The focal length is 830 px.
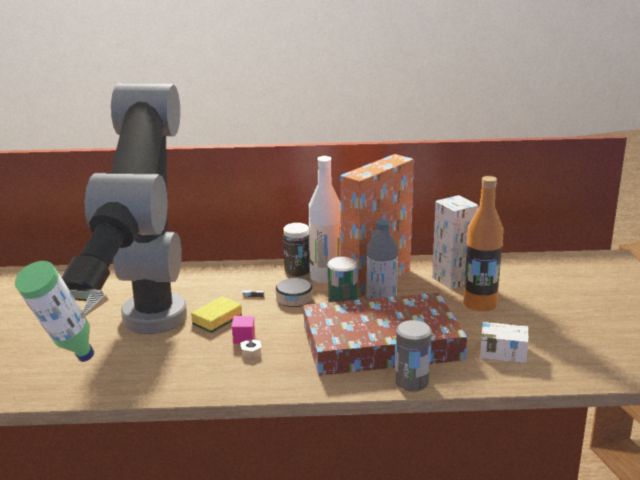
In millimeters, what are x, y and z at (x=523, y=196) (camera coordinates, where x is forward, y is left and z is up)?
(2220, -544, 116)

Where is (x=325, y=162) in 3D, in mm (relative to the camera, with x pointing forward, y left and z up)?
(1888, -13, 176)

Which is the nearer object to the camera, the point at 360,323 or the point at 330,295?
the point at 360,323

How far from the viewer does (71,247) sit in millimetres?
2236

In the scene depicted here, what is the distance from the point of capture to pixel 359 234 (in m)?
1.85

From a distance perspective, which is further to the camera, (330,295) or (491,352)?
(330,295)

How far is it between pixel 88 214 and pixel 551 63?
4.92 m

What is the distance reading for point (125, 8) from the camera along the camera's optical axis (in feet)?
15.73

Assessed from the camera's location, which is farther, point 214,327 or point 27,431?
point 27,431

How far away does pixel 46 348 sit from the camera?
1.74 meters

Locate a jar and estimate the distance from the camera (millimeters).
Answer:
(296, 249), 1988 millimeters

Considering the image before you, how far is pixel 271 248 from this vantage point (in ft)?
7.41

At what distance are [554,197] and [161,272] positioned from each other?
3.581 ft

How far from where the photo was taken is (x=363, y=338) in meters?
1.65

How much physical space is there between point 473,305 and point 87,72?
3.65 metres

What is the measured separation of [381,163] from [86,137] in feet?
11.51

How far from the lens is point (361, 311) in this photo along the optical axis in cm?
174.9

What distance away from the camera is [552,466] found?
2.60 m

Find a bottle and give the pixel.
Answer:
(382, 263)
